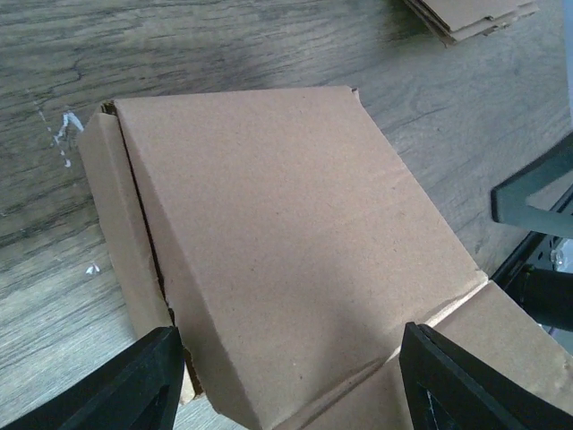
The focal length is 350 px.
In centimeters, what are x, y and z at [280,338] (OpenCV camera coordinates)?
(-0.2, 3.1, 9.0)

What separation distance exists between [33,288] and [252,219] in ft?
0.352

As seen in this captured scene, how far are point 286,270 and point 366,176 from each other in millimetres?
54

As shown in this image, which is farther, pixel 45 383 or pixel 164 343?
pixel 45 383

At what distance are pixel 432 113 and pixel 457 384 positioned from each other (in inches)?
11.28

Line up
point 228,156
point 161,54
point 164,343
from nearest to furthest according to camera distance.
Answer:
point 164,343, point 228,156, point 161,54

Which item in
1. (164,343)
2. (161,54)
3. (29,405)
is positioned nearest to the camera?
(164,343)

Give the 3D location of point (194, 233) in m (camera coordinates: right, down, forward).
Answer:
(-0.026, 0.004, 0.094)

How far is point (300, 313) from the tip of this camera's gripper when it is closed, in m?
0.009

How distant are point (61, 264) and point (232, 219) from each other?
9.7 centimetres

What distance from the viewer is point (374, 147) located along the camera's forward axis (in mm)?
144

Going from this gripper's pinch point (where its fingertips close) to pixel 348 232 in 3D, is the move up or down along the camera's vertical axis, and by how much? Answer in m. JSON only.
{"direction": "up", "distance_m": 0.030}

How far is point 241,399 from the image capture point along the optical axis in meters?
0.083

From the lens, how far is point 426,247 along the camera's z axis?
5.04 inches

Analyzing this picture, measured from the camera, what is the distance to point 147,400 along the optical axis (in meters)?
0.073

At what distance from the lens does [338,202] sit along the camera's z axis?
12.1 centimetres

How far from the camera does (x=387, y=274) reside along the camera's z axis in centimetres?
11.5

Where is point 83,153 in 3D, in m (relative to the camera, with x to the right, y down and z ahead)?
(-0.082, -0.026, 0.138)

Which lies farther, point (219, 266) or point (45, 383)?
point (45, 383)

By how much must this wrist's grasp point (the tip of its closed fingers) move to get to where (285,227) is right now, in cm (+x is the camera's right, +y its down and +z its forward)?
(-0.2, -3.2, 1.2)

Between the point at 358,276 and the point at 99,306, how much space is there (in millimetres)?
121

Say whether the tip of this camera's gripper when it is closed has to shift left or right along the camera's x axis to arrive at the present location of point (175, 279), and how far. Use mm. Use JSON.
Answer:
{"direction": "left", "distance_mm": 33}

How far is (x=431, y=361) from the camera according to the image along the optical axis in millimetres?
75

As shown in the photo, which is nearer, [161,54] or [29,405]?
[29,405]

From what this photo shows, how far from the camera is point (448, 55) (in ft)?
1.041

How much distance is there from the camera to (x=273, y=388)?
84mm

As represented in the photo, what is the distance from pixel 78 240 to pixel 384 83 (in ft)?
0.754
